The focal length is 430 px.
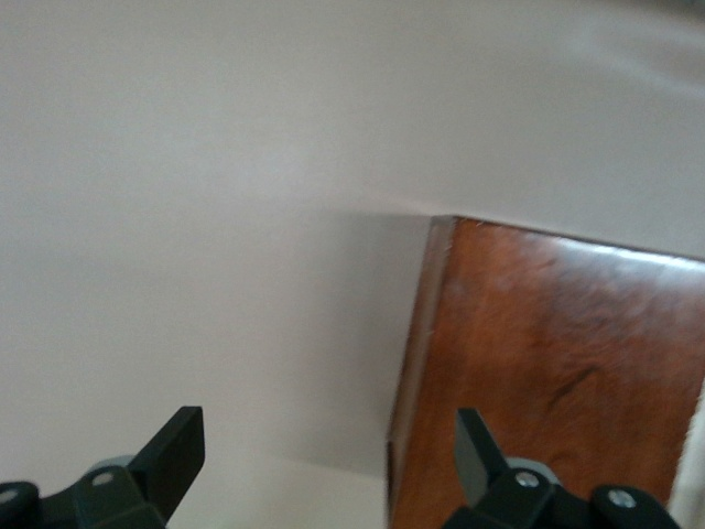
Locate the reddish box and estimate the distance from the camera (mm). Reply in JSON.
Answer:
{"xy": [550, 374], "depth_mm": 402}

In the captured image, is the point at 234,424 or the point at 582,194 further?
the point at 234,424

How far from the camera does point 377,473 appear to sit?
0.652 m

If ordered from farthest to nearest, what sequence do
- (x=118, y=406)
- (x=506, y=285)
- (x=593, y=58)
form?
(x=118, y=406)
(x=593, y=58)
(x=506, y=285)

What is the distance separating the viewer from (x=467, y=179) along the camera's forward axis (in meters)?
0.594

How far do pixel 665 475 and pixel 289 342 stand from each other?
0.470 metres

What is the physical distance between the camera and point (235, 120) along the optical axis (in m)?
0.611

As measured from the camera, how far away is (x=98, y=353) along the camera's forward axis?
0.668 m

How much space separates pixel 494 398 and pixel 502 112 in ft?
1.262

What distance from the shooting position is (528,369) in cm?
40.3

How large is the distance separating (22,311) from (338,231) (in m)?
0.520

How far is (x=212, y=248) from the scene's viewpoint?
63.5cm

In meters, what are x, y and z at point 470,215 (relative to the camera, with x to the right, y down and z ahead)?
(0.161, -0.076, 0.599)

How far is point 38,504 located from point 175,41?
25.93 inches

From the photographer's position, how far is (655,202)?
1.895 ft

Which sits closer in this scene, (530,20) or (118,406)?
(530,20)

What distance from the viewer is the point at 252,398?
656 millimetres

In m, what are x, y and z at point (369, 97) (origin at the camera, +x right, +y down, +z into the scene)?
(0.019, -0.239, 0.592)
